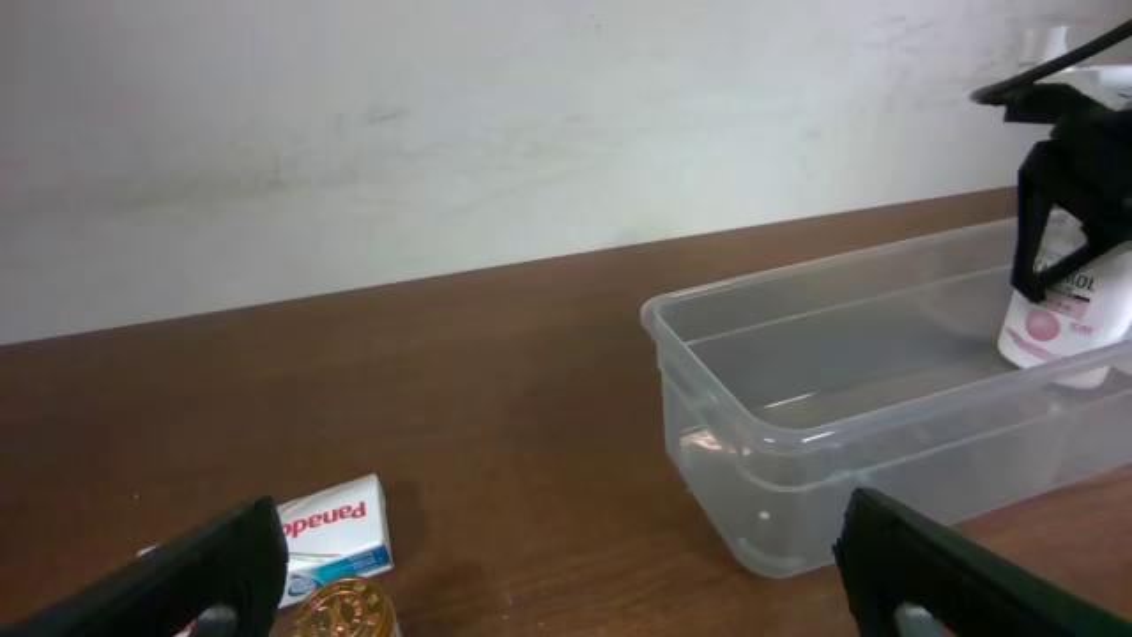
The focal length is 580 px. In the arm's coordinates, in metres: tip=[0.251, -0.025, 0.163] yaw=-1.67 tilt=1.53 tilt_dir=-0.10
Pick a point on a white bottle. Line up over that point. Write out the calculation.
White bottle: at (1067, 310)
Where the gripper would land: below the image
Error right in the image ≈ 0.296 m
Error up in the image ≈ 0.237 m
Image right, in the arm's axes = (cos(yaw), sin(yaw)) = (cos(-1.67), sin(-1.67)) = (-0.099, -0.995)
Image up, in the arm's axes = (-sin(yaw), cos(yaw)) = (0.995, -0.099)
Move = error right × image right + error up × image up = 0.296 × (-0.099, -0.995) + 0.237 × (0.995, -0.099) = (0.207, -0.318) m
Target = tip + move = (0.251, -0.025) + (0.207, -0.318) = (0.458, -0.343) m
Length of the move = √(0.207² + (-0.318)²) = 0.379 m
Lined up already (within 0.02 m)? 0.379 ≥ 0.02, so no
